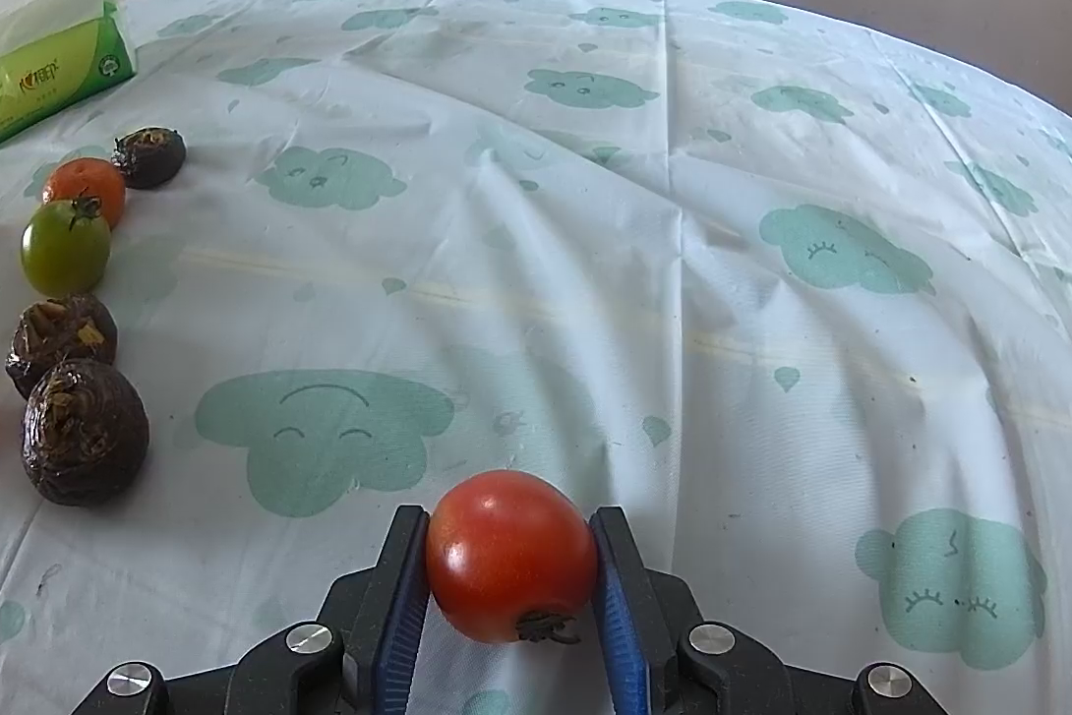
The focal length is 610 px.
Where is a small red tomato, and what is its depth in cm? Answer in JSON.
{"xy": [511, 555], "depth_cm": 9.9}
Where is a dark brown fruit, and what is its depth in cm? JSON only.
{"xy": [86, 422], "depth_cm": 12.1}
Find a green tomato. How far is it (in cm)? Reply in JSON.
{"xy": [69, 235], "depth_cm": 16.5}
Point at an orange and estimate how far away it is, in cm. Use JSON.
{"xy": [80, 178], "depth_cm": 19.0}
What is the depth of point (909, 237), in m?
0.20
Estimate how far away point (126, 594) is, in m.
0.12
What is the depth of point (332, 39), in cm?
33.2
